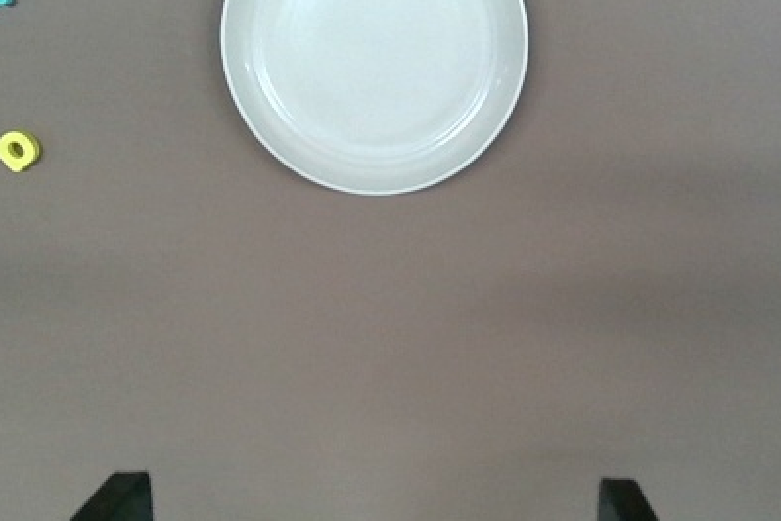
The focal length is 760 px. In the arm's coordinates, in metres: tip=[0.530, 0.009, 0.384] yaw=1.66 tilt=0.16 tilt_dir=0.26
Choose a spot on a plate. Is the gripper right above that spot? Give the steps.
Plate: pixel (372, 10)
Spot straight below the gripper: (394, 157)
Offset right in the picture ≈ -0.013 m
Offset up in the picture ≈ 0.099 m
Picture right, in the arm's axes = (cos(yaw), sin(yaw)) = (cos(1.66), sin(1.66)) = (-0.089, 0.996)
Picture up, in the arm's axes = (-sin(yaw), cos(yaw)) = (-0.996, -0.089)
Move = offset right × picture right + offset up × picture up = -0.013 × (-0.089, 0.996) + 0.099 × (-0.996, -0.089) = (-0.097, -0.022) m
New position = tip + move = (0.530, 0.009) + (-0.097, -0.022) = (0.433, -0.013) m
Distance to move = √((-0.097)² + (-0.022)²) = 0.099 m
Lined up (within 0.02 m)? 0.099 ≥ 0.02, so no
